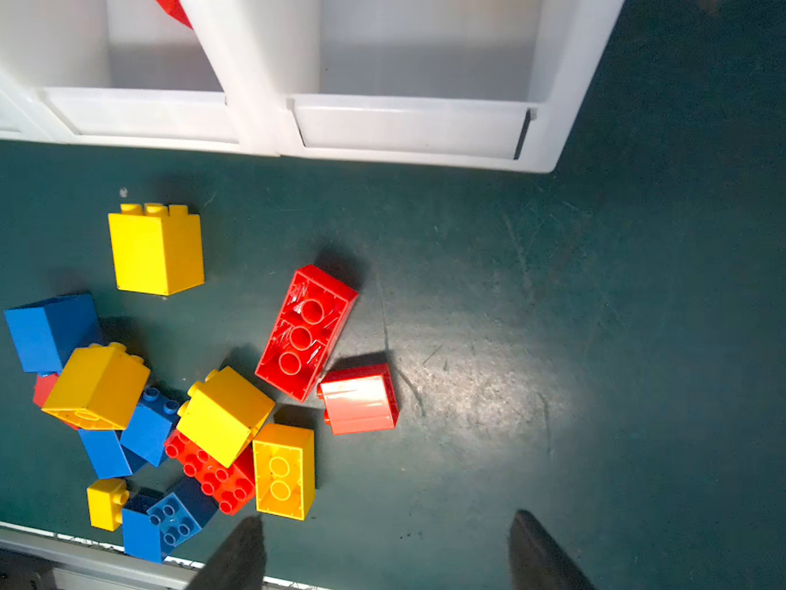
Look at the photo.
Query: To get to the square yellow brick located at (282, 444) in this view, which way must the yellow cube located at (153, 234) slide, left or right?
Result: Right.
Query: Straight-line distance from the fingertips of the gripper to the blue lego located at (53, 324): at most 10 cm? (Y/N)
Result: N.
Query: In the picture, does the path from the yellow cube located at (153, 234) to the blue lego located at (53, 324) go down or up?
Result: Down.
